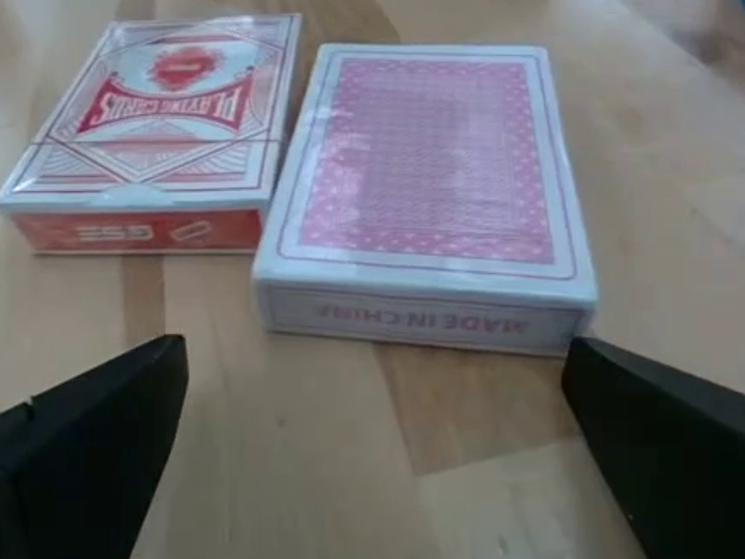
width across the pink-backed pack: 2.6 inches.
